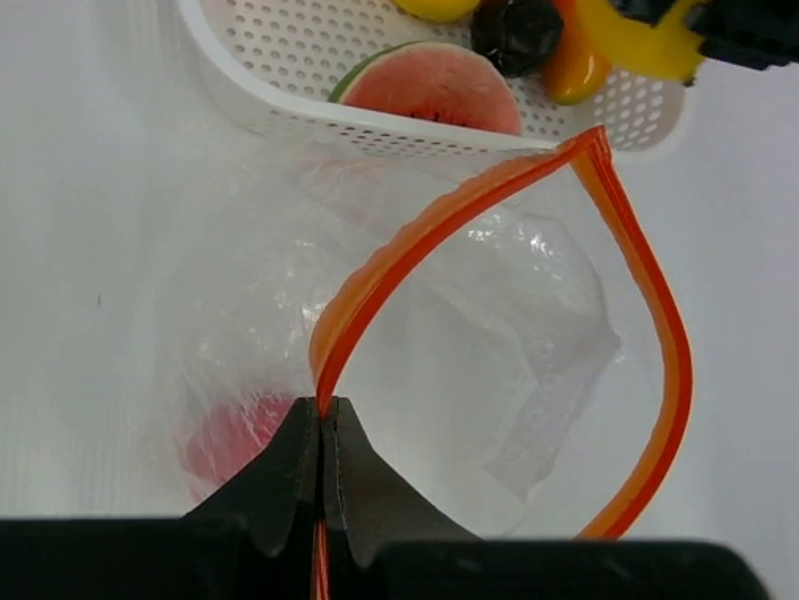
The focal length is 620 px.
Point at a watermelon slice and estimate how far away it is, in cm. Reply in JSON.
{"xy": [439, 81], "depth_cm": 40.8}
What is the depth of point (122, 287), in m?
0.36
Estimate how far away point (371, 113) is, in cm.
33.5
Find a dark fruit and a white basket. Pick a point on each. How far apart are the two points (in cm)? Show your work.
Dark fruit: pixel (516, 29), depth ≈ 41.8 cm
White basket: pixel (280, 24), depth ≈ 41.4 cm
Gap across the image ≈ 16.1 cm
Depth gap = 41.8 - 41.4 = 0.4 cm
Straight-line distance = √(gap across the image² + depth gap²) = √(16.1² + 0.4²) = 16.1 cm
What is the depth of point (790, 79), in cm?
58.6
